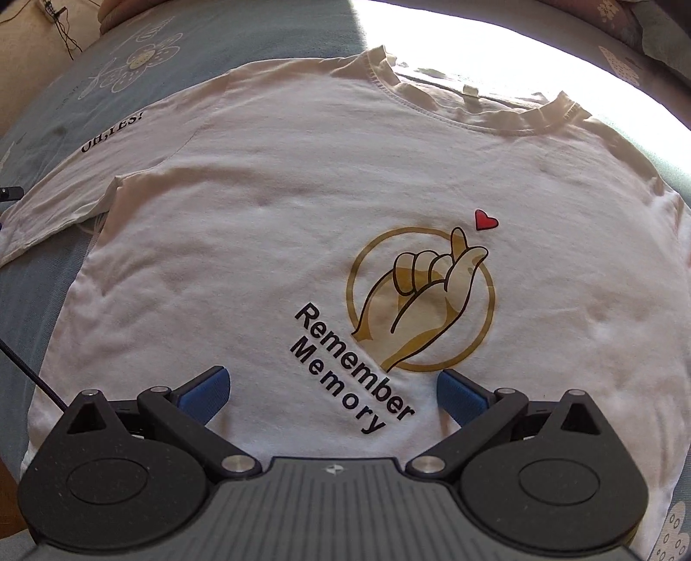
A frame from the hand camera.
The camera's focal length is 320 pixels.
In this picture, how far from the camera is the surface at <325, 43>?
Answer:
The surface at <325, 43> sits about 0.27 m away.
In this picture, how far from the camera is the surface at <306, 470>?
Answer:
The surface at <306, 470> sits about 0.06 m away.
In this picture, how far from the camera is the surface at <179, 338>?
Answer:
The surface at <179, 338> sits about 0.17 m away.
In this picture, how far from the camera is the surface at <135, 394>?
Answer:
The surface at <135, 394> sits about 0.16 m away.
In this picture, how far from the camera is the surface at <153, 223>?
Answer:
The surface at <153, 223> sits about 0.20 m away.
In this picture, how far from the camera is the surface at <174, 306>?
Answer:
The surface at <174, 306> sits about 0.18 m away.
